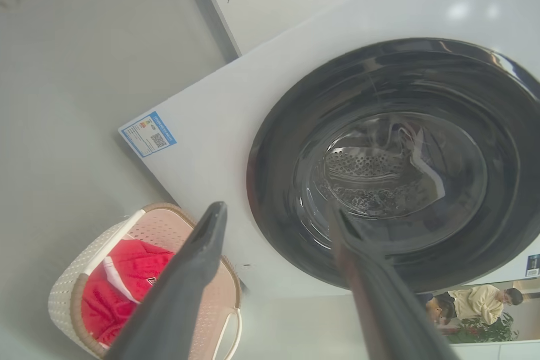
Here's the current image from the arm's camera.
Query: Which half of the photo would you search to find the laundry basket near x=160, y=225, right or left?
Result: left
Query: Which half, bottom or top, does the laundry basket near x=160, y=225 occupy after the frame is given a three-quarter turn clockwise?
Result: bottom
